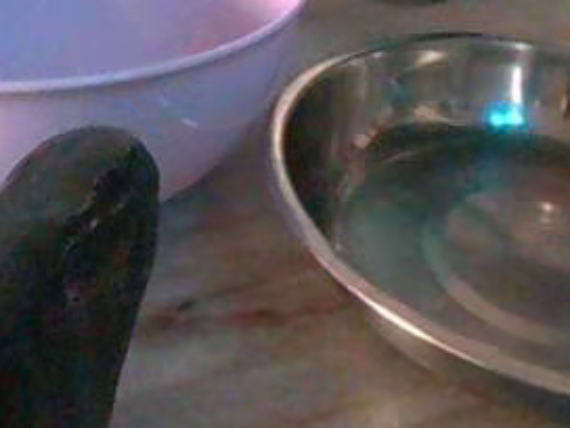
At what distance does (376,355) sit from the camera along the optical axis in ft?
0.647

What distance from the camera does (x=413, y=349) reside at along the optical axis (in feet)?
0.568

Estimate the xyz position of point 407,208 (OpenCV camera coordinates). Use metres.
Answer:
(0.034, -0.002, 0.235)

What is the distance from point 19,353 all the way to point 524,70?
0.739ft

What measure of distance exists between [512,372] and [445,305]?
51 mm

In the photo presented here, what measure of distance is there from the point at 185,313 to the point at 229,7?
3.51 inches

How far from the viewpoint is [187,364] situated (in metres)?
0.193

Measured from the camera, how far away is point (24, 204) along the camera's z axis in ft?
0.265

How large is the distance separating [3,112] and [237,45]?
4.7 cm

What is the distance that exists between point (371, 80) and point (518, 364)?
11.8 centimetres

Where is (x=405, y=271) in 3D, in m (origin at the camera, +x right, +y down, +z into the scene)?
(0.031, 0.014, 0.215)

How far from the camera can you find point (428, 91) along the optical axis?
0.260 metres

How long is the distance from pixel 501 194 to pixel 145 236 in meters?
0.162

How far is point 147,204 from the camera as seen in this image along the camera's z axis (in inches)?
3.89

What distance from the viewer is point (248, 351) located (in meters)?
0.196

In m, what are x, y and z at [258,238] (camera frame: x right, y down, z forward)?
(-0.006, 0.006, 0.227)

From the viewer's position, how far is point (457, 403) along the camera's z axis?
0.187 metres

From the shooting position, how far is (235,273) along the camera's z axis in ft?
0.708
